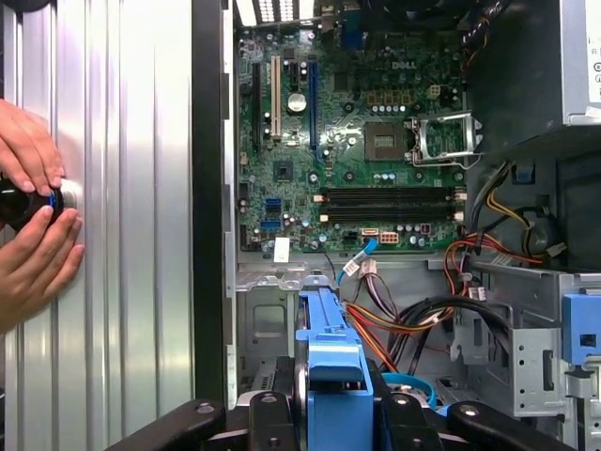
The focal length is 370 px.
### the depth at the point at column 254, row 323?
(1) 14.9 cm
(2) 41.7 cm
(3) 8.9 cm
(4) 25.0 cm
(2) 41.7 cm

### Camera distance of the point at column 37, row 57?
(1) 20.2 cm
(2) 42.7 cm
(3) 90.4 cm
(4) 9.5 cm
(2) 42.7 cm

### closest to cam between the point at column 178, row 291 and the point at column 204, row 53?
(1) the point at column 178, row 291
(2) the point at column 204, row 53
(2) the point at column 204, row 53

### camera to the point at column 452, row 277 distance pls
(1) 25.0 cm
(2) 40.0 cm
(2) 40.0 cm

